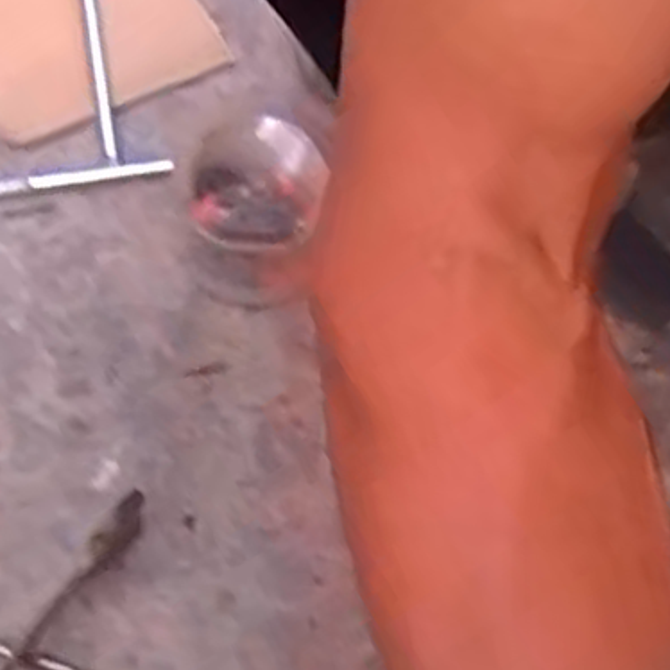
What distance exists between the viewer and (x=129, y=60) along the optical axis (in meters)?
0.688

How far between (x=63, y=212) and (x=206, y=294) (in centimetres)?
9.4

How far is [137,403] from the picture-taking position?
0.609 m

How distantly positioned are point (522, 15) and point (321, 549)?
36.6cm

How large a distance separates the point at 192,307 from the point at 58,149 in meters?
0.117

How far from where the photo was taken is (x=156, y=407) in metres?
0.610

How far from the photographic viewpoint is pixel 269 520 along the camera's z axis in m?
0.585

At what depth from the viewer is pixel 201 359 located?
0.626 m

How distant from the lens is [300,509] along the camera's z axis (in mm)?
589

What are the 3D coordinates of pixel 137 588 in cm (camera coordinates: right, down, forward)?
(-9.5, 12.2, 56.3)

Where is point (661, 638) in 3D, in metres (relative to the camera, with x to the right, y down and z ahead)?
(0.152, 0.142, 0.558)

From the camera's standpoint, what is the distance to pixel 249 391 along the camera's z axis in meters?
0.620

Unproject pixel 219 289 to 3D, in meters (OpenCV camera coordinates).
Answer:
(-0.061, -0.023, 0.629)

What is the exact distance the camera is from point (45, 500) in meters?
0.581

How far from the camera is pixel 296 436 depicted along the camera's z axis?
609 millimetres
